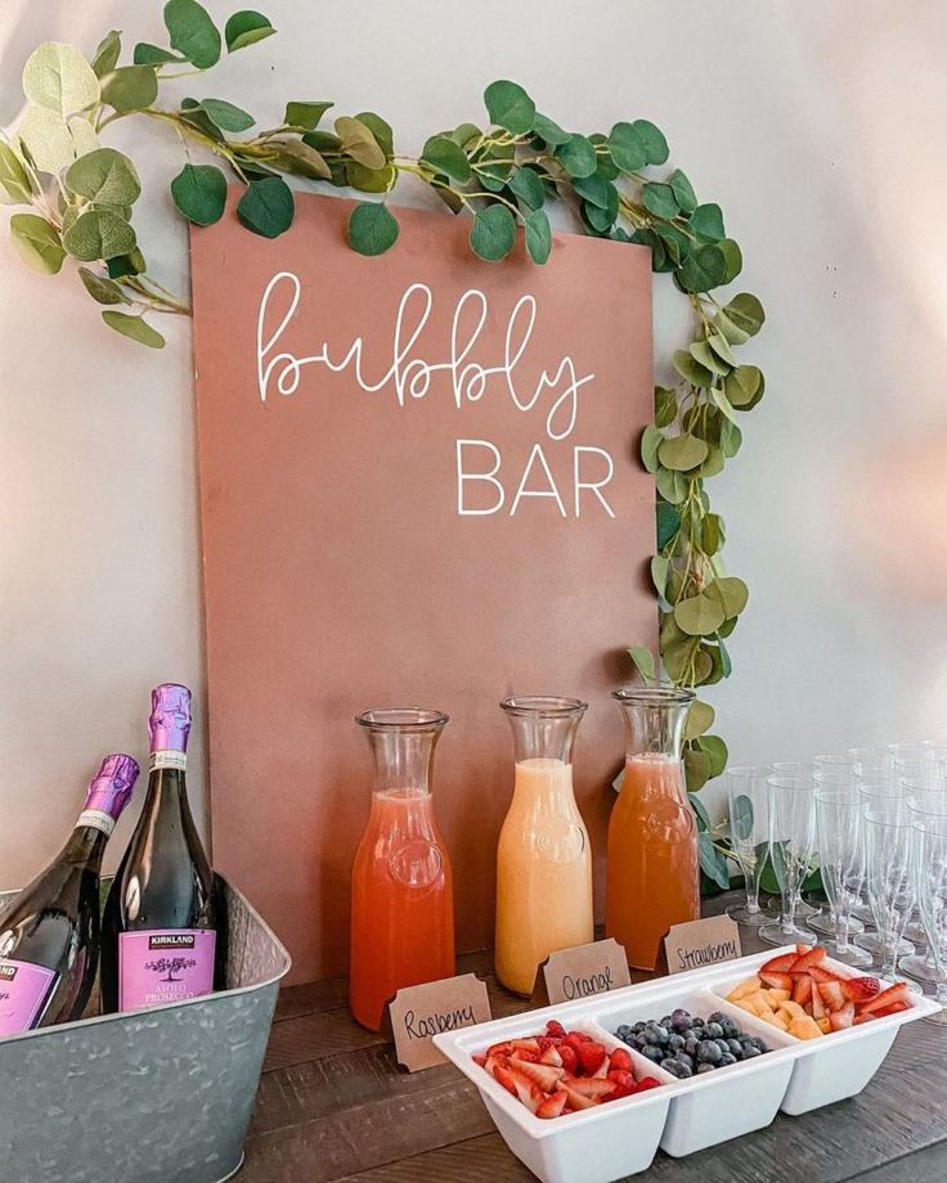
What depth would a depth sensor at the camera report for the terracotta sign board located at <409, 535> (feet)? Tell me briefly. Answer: Roughly 4.6 ft.
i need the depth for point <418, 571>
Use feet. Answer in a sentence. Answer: The depth is 4.6 ft.
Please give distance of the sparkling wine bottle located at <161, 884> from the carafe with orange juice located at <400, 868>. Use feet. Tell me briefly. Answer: approx 0.7 ft
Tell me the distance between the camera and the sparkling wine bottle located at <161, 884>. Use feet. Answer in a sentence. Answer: I'd say 4.0 ft.
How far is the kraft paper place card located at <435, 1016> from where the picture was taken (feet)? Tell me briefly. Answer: Estimated at 4.0 ft.
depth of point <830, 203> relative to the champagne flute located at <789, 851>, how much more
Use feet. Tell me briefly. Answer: Roughly 0.8 ft.
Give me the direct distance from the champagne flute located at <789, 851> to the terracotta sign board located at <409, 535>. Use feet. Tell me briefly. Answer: Approximately 1.6 ft.
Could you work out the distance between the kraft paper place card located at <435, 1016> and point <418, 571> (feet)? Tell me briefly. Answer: 1.4 ft or so.
